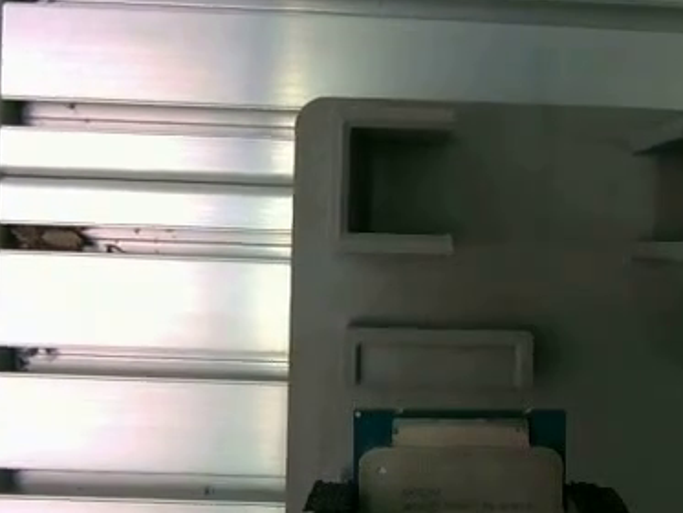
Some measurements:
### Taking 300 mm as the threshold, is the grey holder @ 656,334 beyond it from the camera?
Nope

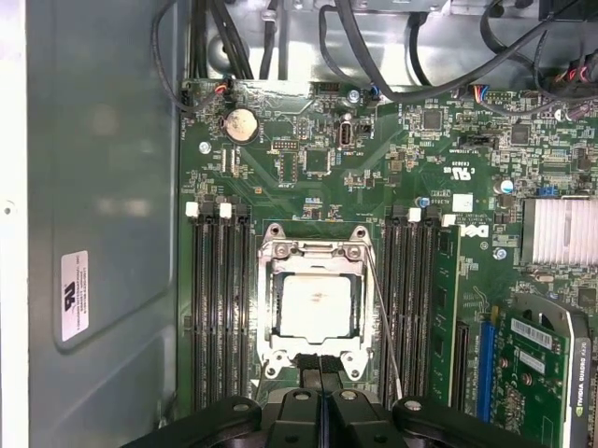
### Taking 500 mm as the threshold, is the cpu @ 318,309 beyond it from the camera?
Nope

